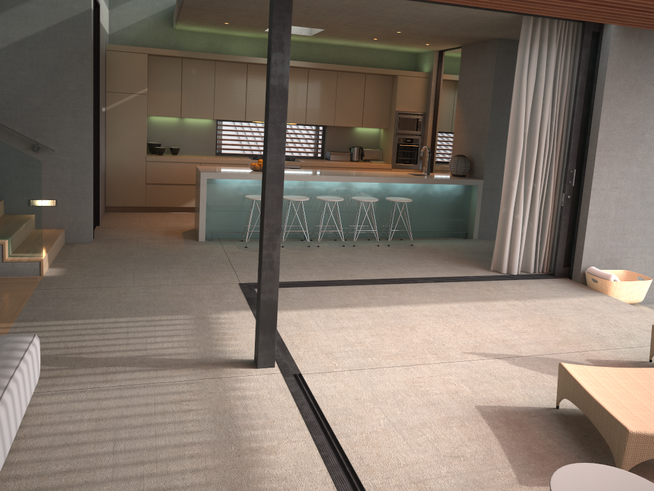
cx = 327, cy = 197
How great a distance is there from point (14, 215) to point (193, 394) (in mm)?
3147

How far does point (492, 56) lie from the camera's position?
27.0 ft

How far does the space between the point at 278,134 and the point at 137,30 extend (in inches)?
260

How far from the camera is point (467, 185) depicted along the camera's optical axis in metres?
8.52

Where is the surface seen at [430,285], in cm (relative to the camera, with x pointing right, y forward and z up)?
(110, 604, -93)

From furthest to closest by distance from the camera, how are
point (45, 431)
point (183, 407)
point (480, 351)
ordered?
1. point (480, 351)
2. point (183, 407)
3. point (45, 431)

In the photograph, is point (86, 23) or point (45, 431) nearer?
point (45, 431)

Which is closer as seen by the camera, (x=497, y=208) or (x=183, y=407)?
(x=183, y=407)

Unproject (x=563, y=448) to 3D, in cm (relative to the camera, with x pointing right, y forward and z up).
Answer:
(130, 311, -138)

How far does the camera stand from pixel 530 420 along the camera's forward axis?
3.38 meters

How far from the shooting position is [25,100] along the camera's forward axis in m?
6.47

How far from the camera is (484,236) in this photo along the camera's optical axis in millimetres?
8546

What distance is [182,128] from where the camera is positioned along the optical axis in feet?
31.5

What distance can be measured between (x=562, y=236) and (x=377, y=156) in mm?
4503

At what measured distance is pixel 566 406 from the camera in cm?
357

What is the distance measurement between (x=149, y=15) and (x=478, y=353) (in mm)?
7551

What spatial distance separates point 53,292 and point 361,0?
13.8 ft

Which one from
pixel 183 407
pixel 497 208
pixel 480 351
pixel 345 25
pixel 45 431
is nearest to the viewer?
pixel 45 431

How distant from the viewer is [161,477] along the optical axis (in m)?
2.63

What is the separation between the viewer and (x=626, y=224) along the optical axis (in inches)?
258

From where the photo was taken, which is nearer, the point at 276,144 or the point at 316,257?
the point at 276,144

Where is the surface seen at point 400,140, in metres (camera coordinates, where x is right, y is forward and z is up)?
(1.32, 10.14, 1.02)

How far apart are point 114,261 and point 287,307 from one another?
224 centimetres
